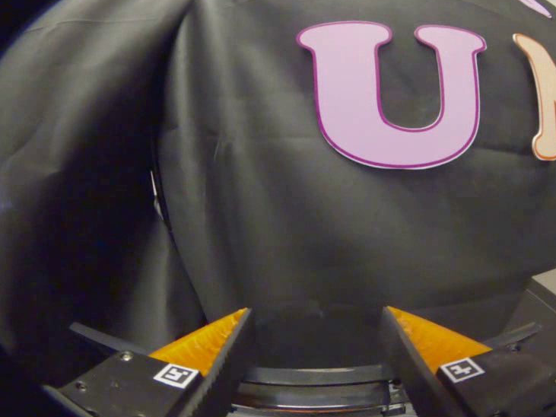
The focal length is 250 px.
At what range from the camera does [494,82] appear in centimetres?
21.9

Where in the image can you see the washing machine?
[316, 416]

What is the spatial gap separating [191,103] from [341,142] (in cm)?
23.3

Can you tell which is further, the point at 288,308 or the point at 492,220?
the point at 288,308

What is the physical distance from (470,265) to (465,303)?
89 mm

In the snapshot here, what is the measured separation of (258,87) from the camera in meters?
0.316

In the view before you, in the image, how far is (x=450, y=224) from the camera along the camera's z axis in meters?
0.300

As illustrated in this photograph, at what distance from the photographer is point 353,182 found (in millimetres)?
323

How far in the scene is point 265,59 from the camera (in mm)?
302

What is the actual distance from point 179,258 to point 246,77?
0.345 meters

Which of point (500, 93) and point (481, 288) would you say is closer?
point (500, 93)

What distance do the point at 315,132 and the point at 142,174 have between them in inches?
10.81

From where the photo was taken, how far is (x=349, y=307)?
36.1 cm

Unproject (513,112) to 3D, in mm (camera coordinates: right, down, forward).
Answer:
(340, -174, 217)

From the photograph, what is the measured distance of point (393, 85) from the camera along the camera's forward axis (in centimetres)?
27.1

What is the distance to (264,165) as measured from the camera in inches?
13.48

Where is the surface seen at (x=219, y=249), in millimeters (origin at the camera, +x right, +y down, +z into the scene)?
(-92, 71, 374)
